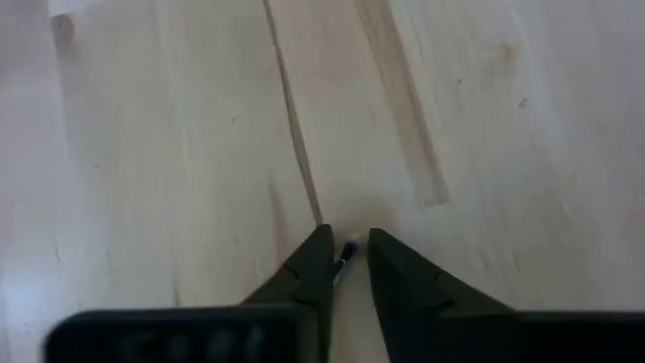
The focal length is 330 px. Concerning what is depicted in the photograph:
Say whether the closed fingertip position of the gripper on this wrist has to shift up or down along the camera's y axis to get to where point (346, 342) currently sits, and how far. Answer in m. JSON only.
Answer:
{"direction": "down", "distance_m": 0.028}

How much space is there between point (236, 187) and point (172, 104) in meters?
0.036

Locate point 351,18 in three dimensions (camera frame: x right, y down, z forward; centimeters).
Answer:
(0.8, -5.4, 10.6)

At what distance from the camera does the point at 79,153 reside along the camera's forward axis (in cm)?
10.9

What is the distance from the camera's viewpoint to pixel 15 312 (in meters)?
0.105

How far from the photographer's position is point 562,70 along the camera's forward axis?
0.100m

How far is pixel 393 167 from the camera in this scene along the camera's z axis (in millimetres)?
101

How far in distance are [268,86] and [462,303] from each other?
0.083 metres

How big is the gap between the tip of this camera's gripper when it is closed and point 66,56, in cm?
11.9

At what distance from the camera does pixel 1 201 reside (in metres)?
0.109

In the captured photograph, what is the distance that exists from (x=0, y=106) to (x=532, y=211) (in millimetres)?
179

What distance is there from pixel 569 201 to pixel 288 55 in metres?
0.097

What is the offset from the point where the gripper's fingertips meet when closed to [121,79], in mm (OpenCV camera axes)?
(-80, -55, 1)

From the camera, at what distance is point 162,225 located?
0.342ft

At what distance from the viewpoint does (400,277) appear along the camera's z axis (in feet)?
0.240

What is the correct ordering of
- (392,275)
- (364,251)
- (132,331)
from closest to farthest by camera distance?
(132,331) < (392,275) < (364,251)

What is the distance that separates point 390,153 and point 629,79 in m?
0.075

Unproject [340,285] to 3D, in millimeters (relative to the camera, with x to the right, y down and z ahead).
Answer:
(4, 31, 98)

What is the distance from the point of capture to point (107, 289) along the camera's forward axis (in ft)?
0.339

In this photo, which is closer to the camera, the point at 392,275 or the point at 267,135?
the point at 392,275

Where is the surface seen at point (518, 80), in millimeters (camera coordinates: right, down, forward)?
(60, -32, 100)

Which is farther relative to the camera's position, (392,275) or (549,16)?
(549,16)

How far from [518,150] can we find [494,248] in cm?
3.0

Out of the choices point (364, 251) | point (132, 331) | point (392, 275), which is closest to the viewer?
point (132, 331)

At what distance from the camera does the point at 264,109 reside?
105mm

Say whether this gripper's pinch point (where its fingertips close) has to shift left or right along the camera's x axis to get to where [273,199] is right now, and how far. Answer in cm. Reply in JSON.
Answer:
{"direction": "left", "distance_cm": 2.6}
